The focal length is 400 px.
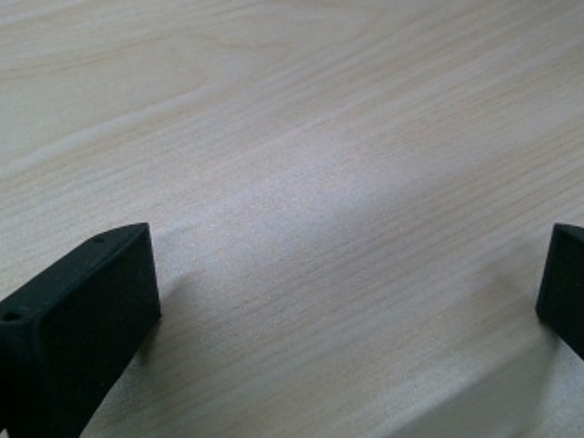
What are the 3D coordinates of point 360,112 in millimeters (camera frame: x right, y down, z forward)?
(31, -48, 175)

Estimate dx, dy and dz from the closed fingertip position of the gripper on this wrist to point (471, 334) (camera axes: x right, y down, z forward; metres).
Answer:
(0.045, 0.032, 0.018)

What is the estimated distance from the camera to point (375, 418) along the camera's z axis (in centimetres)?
12.1

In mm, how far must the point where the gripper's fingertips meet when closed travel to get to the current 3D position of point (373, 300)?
35

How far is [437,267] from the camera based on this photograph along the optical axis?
13.9 cm

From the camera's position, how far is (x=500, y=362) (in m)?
0.126

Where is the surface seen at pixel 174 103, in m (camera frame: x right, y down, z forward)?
(-0.052, -0.052, 0.180)

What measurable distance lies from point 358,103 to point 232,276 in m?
0.095

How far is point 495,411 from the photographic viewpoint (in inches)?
4.70

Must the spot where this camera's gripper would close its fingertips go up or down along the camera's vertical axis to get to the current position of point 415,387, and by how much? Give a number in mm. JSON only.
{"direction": "down", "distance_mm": 46}

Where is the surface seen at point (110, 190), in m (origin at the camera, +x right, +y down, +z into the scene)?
(-0.071, -0.011, 0.160)

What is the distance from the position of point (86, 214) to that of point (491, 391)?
156mm

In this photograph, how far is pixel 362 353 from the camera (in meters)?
0.130

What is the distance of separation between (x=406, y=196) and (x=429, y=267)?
3.1 centimetres

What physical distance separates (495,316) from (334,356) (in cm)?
5.7

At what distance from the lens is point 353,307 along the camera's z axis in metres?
0.137

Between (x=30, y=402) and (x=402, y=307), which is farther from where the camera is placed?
(x=402, y=307)

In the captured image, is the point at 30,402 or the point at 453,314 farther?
the point at 453,314

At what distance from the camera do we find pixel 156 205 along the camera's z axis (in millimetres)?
157

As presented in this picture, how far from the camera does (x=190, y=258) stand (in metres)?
0.147

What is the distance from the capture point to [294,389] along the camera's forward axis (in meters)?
0.126

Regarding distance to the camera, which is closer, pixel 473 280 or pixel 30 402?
pixel 30 402

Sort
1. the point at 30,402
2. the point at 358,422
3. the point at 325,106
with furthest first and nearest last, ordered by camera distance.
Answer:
the point at 325,106 > the point at 358,422 > the point at 30,402

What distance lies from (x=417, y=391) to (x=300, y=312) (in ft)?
0.148

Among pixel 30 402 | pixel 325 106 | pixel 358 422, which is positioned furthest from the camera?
pixel 325 106

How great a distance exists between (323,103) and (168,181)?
76mm

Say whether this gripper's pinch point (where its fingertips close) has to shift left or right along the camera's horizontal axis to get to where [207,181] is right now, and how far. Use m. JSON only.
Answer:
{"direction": "left", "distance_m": 0.049}
